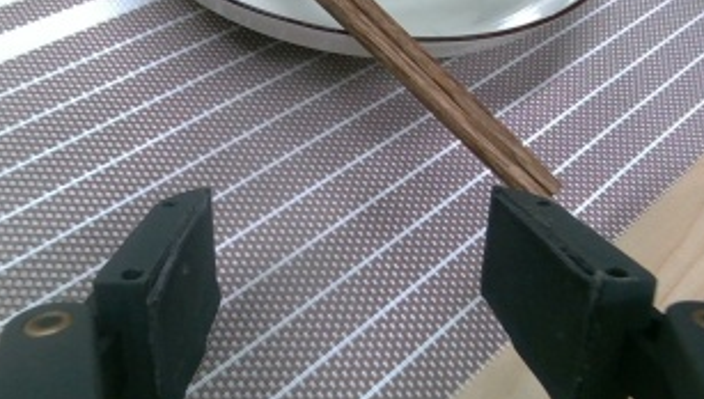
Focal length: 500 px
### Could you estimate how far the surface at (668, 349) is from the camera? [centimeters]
Approximately 6.5 centimetres.

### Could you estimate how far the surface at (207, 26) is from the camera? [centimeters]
Approximately 16.3 centimetres.

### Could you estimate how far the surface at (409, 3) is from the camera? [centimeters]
Approximately 17.5 centimetres.

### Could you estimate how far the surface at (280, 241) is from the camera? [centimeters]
Approximately 13.3 centimetres.

